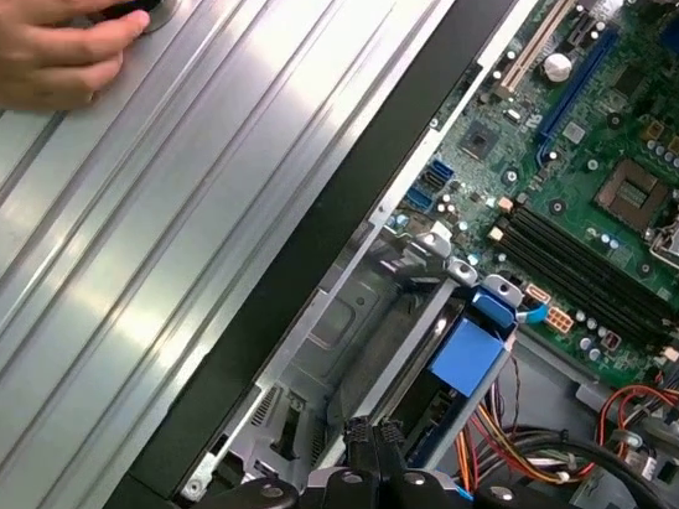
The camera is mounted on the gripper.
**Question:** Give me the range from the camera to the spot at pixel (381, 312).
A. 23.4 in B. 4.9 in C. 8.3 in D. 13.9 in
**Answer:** D

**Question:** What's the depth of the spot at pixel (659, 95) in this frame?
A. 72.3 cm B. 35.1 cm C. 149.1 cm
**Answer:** B

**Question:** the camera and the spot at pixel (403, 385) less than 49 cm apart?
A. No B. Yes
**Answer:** B

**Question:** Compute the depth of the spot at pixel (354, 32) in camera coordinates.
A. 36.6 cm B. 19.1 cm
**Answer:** A

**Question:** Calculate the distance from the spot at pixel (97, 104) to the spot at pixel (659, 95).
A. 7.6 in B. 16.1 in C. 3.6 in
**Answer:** B

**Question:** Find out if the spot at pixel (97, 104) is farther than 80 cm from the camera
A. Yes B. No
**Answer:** B

